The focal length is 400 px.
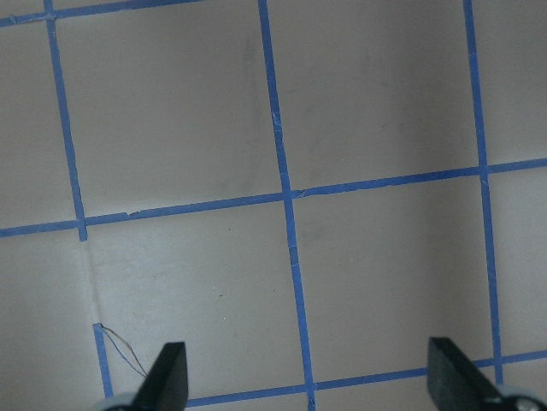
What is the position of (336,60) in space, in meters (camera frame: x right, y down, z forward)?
(0.071, -0.169, 0.464)

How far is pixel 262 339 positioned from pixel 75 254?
24.7 cm

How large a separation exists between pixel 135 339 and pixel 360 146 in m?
0.358

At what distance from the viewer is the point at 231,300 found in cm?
48.4

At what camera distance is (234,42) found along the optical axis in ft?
1.505

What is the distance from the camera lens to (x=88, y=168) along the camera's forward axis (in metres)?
0.467

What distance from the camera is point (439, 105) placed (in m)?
0.471

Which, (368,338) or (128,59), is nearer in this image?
(128,59)

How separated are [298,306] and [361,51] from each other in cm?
31.1

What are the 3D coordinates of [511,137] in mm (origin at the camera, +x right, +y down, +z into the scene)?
(284, -82, 477)

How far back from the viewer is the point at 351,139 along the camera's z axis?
1.549 feet

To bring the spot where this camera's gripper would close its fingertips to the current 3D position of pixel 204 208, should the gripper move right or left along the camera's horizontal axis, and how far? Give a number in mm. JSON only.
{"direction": "left", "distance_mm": 96}

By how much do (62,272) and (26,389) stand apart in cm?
15.5

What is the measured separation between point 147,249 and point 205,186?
0.339ft

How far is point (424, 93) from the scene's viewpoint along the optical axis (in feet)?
1.541

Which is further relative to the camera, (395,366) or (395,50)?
(395,366)

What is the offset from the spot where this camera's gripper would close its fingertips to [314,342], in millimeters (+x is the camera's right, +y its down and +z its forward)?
(36, 112, 332)

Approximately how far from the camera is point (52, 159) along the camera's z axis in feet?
1.524

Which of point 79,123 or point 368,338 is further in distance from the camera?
point 368,338

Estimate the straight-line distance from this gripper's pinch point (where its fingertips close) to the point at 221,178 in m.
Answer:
0.333

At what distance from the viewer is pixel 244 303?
0.485m

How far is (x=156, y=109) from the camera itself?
0.463m

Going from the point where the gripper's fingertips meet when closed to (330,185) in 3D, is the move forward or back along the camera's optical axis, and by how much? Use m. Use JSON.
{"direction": "forward", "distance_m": 0.316}

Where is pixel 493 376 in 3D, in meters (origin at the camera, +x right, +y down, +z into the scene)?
(0.277, 0.216, 0.501)

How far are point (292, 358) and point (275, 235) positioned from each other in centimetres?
15.4
